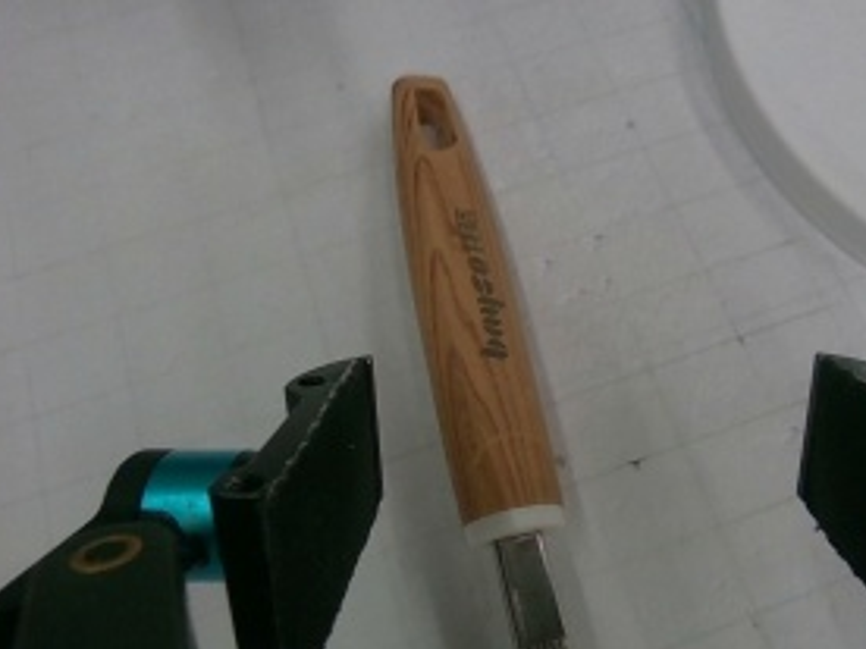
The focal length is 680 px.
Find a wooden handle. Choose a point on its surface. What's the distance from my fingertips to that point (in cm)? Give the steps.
Where the fingertips would meet: pixel (574, 415), depth ~ 11.2 cm
Wooden handle: pixel (481, 371), depth ~ 13.7 cm
Forward = object depth - fingertip depth = 13.7 - 11.2 = 2.5 cm
Right of the fingertips ~ -1.7 cm
Down from the fingertips ~ -0.7 cm
Distance = sqrt(forward**2 + right**2 + down**2) = sqrt(2.5**2 + (-1.7)**2 + (-0.7)**2) = 3.1 cm
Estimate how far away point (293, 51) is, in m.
0.196
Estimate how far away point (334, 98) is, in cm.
19.0
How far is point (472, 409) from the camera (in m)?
0.135
